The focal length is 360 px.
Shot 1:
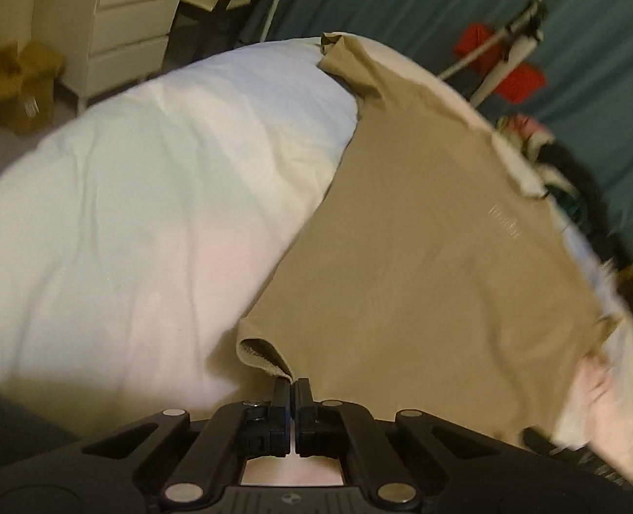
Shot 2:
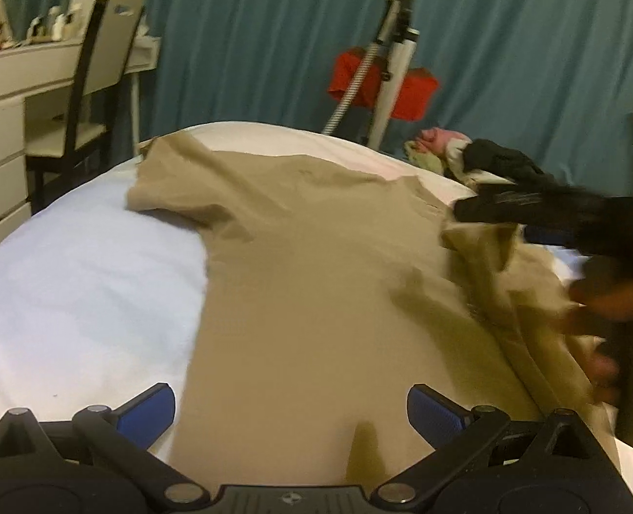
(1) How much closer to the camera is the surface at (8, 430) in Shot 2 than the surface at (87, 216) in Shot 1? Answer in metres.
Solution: 0.158 m
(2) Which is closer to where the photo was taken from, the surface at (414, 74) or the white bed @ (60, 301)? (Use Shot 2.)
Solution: The white bed @ (60, 301)
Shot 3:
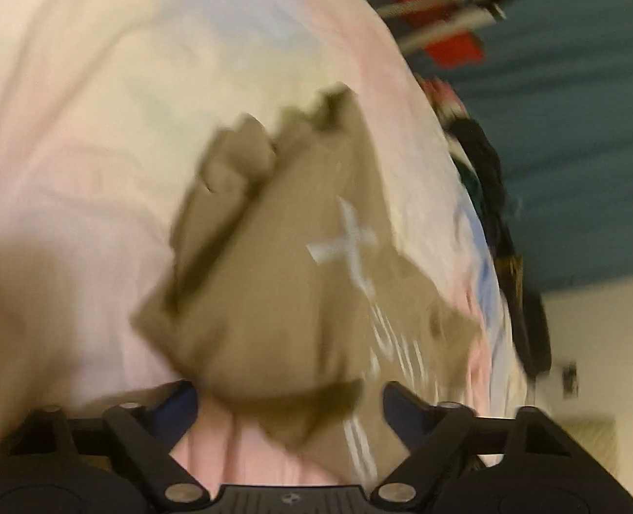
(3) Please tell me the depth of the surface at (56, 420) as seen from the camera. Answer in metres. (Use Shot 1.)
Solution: 0.154 m
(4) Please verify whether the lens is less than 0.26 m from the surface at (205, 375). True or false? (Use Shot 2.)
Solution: True
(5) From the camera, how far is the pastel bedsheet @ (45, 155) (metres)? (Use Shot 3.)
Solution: 0.123 m
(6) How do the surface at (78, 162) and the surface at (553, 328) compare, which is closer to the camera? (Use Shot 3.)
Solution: The surface at (78, 162)
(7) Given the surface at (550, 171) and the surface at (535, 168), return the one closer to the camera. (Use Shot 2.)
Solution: The surface at (535, 168)
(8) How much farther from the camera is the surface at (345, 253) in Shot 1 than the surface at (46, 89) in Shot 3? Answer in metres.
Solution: 0.193 m
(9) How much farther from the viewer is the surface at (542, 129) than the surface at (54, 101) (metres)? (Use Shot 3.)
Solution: 1.438 m
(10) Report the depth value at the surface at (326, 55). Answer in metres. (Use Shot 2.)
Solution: 1.569 m
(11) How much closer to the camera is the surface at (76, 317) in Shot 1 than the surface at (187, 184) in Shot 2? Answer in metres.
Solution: 0.143 m
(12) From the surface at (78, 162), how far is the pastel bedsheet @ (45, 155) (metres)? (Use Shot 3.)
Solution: 0.017 m
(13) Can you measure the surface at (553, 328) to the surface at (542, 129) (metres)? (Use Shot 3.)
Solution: 1.156 m
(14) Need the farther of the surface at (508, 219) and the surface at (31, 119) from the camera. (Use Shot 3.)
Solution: The surface at (508, 219)
